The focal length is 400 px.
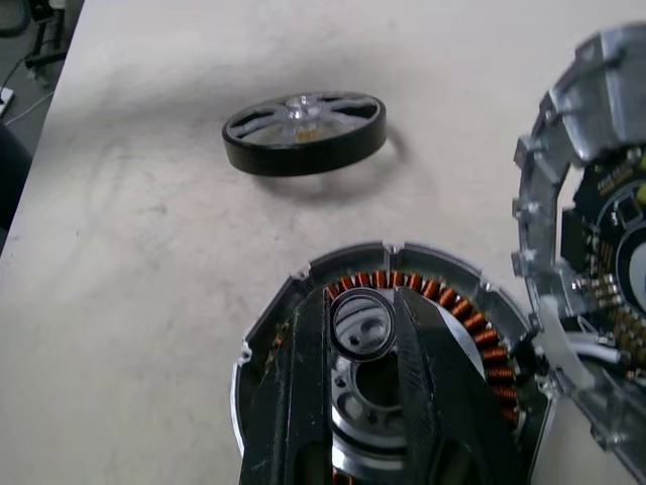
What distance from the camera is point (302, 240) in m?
0.17

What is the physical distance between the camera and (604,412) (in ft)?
0.25

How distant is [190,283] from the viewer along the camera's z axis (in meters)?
0.16

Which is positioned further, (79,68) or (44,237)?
(79,68)

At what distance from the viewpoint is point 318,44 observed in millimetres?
284

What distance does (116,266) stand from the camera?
16.8 centimetres

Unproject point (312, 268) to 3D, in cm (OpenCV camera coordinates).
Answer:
(-0.2, 0.8, 12.2)

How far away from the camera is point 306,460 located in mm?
58

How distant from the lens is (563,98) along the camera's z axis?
0.07 m

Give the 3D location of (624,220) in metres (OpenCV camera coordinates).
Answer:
(0.056, -0.004, 0.072)

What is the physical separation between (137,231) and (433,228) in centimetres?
13.0

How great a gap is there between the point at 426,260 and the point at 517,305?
2.8 centimetres

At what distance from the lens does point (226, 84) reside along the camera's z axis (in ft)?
0.86

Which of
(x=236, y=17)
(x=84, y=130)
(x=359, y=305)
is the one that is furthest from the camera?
(x=236, y=17)

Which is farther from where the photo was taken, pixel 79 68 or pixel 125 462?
pixel 79 68

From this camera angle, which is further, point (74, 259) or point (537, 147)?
point (74, 259)

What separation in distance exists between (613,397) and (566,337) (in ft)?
0.04

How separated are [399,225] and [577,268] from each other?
0.08m

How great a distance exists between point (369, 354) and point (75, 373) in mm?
105

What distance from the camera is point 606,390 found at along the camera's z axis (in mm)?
77

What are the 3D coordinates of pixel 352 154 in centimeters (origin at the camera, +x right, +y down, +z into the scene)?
(1.4, -3.8, 17.2)

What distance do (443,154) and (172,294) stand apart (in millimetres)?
136

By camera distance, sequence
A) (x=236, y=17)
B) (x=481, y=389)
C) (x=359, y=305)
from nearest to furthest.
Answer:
1. (x=481, y=389)
2. (x=359, y=305)
3. (x=236, y=17)
